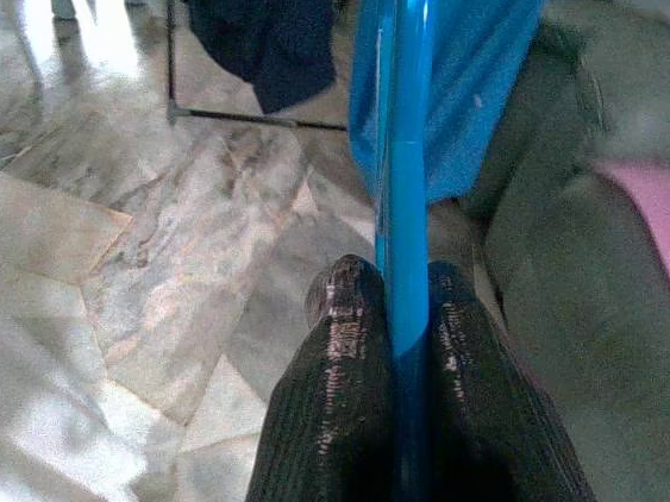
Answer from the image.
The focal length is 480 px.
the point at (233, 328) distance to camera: 89.9 centimeters.
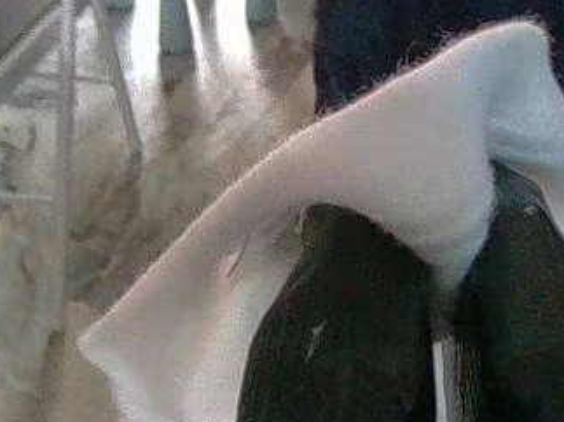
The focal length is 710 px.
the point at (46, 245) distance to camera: 114.9 centimeters.
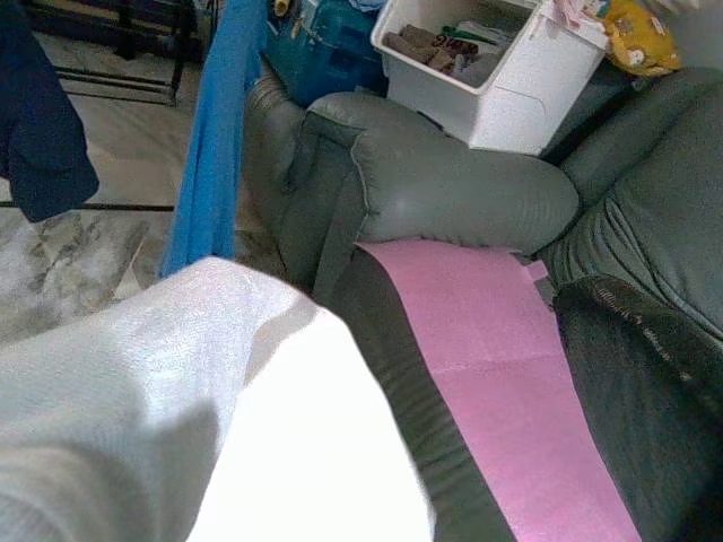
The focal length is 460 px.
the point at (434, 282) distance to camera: 76.7 centimeters.
